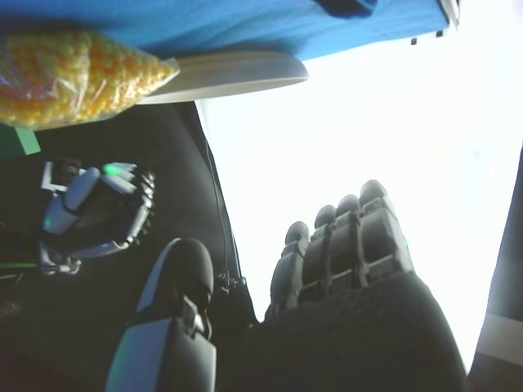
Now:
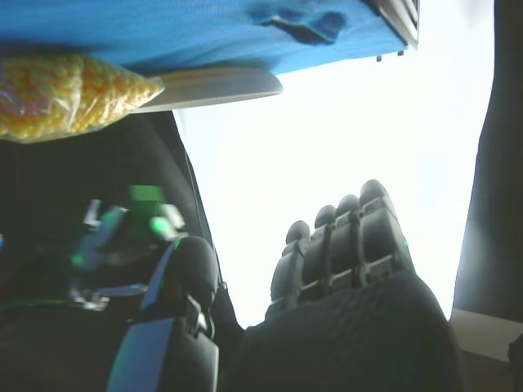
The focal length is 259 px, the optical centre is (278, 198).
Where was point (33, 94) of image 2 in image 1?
[39, 76]
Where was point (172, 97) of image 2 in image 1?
[190, 82]
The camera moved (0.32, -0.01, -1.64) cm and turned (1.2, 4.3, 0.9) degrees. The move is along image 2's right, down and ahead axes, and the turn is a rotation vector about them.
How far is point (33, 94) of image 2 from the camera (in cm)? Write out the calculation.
Match in image 1: (39, 76)
Lens distortion: too large to triangulate
Depth by eye ~ 11.7 cm
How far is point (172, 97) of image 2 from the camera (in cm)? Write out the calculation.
Match in image 1: (190, 82)
Lens distortion: small
Corrected for the turn = (190, 82) rotated by (-1.2, -4.3, -0.9) degrees = (167, 87)
Shift in y = 87 - 97 = -10 px
Pixels from centre = 87 - 198 = -111 px
Depth = (focal length * move down - pixels from centre * move ahead) / shift = (259 * (-0.01) - (-111) * (-1.64)) / (-10) = (-2.59 - 182.04) / (-10) = -184.63 / (-10) = 18.5 cm
